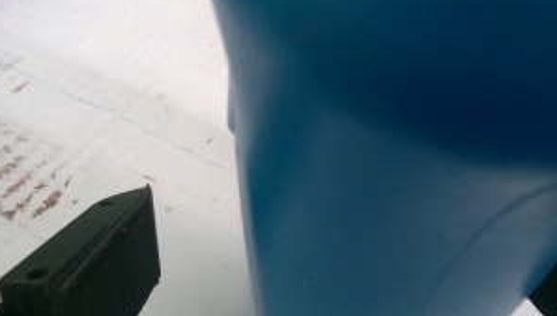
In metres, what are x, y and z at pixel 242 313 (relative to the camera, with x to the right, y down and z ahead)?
(-0.015, 0.065, 0.166)

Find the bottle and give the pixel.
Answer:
(423, 184)

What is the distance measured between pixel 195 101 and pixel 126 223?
0.175 metres

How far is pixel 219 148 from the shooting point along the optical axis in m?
0.225

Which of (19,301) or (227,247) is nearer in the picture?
(19,301)

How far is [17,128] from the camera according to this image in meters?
0.232

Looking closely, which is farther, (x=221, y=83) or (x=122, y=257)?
(x=221, y=83)

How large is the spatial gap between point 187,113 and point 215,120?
0.018 m

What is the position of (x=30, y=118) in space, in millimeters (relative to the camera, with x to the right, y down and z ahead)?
(-141, -22, 238)

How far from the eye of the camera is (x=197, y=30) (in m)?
0.298

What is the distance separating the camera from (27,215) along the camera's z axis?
0.640 feet

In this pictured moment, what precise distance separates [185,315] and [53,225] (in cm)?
7.9

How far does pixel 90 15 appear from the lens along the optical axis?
307 mm

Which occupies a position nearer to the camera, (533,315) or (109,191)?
(533,315)

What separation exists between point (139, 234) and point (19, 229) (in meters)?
0.137

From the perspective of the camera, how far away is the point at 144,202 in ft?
0.300

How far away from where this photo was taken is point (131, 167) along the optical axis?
0.215m

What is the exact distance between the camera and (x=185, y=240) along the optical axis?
0.617 ft
